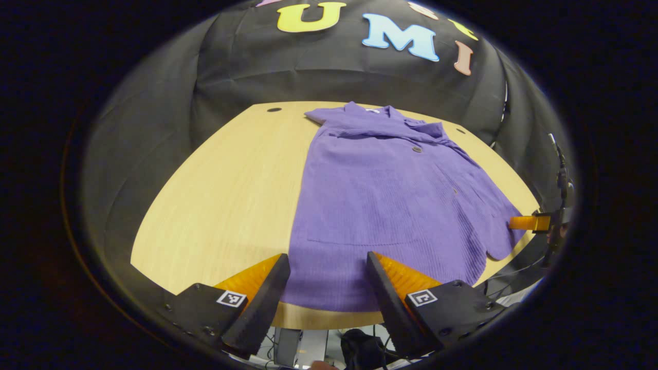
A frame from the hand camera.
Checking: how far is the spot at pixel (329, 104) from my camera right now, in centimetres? The spot at pixel (329, 104) sits about 65 cm away.
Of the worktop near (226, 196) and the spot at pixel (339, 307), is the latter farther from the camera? no
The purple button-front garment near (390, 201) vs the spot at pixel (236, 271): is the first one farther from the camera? yes
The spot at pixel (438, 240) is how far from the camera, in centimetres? The depth is 17 cm.
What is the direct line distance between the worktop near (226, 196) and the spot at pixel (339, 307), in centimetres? That's roughly 22 cm.
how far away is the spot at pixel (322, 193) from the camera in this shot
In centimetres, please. The depth is 23 cm.
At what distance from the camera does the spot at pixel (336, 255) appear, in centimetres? The camera is 16 cm from the spot at pixel (336, 255).
